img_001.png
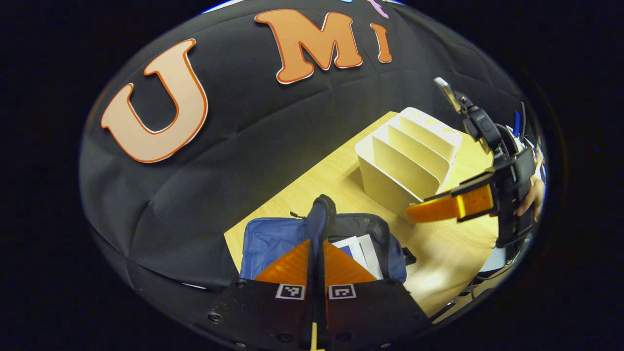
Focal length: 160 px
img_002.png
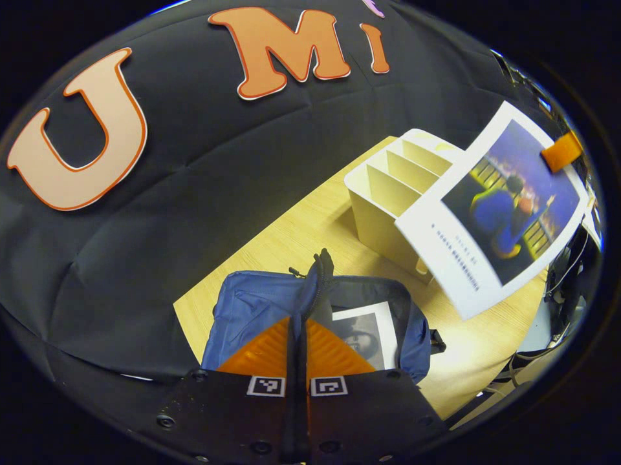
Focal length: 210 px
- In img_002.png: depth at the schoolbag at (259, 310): 33.2 cm.
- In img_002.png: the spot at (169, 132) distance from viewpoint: 25.3 cm.
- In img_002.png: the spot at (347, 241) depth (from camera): 49.6 cm.
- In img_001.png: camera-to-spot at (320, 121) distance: 49.3 cm.
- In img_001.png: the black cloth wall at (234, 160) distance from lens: 39.5 cm.
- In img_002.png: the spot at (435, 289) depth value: 35.7 cm.
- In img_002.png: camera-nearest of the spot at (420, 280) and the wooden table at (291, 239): The spot at (420, 280).
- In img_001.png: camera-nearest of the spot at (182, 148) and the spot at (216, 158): The spot at (182, 148).
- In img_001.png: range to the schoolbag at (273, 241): 34.6 cm.
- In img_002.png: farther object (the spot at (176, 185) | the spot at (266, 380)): The spot at (176, 185).
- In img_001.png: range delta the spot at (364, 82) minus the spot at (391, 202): 13.1 cm.
